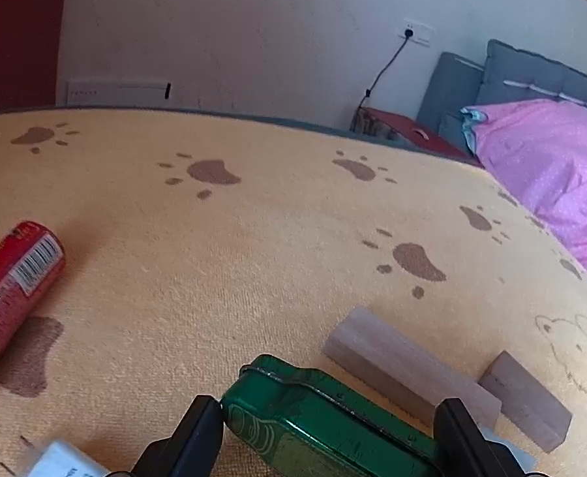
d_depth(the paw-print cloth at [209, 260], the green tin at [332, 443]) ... 13 cm
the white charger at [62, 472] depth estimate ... 9 cm
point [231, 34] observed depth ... 139 cm
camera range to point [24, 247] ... 16 cm
